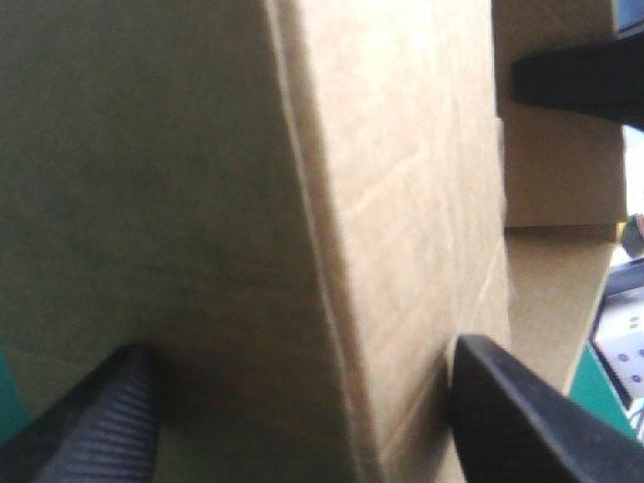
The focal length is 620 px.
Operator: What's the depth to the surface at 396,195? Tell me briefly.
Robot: Along the camera's viewing axis, the surface at 396,195 is 10.6 cm out.
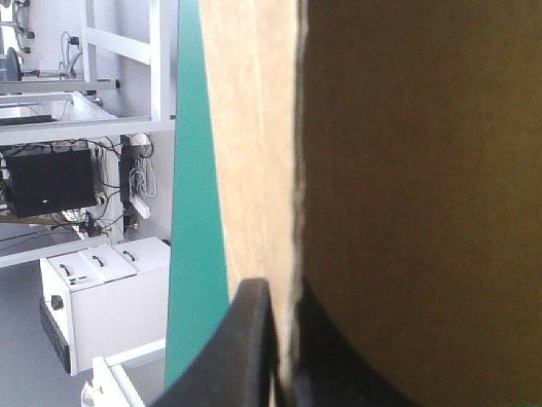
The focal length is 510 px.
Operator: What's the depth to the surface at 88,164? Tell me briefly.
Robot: Along the camera's viewing axis, the surface at 88,164 is 318.2 cm out.
